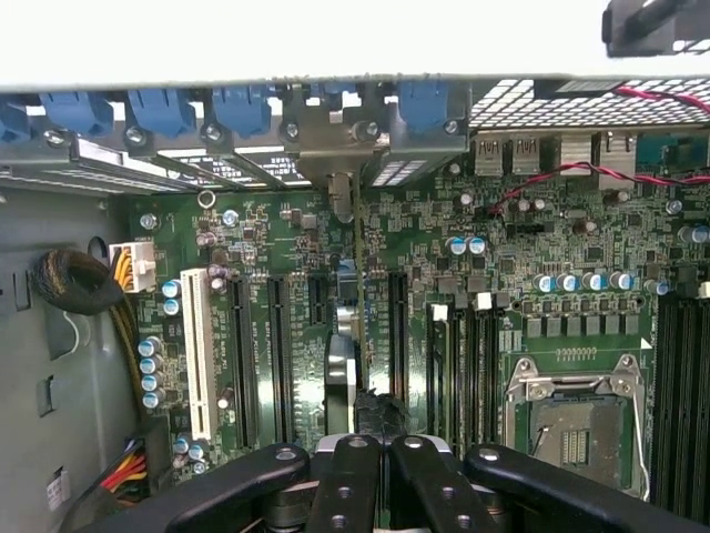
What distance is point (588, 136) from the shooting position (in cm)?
19.3

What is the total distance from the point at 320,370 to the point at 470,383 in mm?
80

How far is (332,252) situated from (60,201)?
0.121 metres

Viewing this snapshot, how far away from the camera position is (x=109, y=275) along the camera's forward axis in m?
0.189

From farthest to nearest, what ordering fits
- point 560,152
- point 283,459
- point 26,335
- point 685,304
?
point 685,304, point 560,152, point 26,335, point 283,459

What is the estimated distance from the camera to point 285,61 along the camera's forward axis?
72 mm

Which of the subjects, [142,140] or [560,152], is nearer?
[142,140]

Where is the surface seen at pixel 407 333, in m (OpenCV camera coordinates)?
(0.028, 0.032, 0.226)

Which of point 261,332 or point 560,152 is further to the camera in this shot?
point 261,332

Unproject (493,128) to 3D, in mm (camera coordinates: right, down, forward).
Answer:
(59, -61, 184)

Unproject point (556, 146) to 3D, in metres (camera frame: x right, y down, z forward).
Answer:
(0.092, -0.057, 0.197)

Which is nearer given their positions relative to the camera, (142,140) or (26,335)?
(142,140)

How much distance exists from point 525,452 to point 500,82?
0.195 m

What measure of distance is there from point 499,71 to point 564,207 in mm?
173

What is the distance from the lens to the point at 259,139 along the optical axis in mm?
114

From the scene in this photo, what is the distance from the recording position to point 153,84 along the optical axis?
7.3cm

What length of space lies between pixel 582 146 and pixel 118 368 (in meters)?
0.246

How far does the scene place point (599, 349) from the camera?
0.759 ft

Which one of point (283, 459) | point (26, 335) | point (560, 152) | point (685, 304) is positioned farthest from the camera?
point (685, 304)

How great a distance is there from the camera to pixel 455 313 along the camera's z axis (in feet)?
0.712

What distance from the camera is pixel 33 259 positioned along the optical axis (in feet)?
0.538

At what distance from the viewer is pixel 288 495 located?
0.303 feet
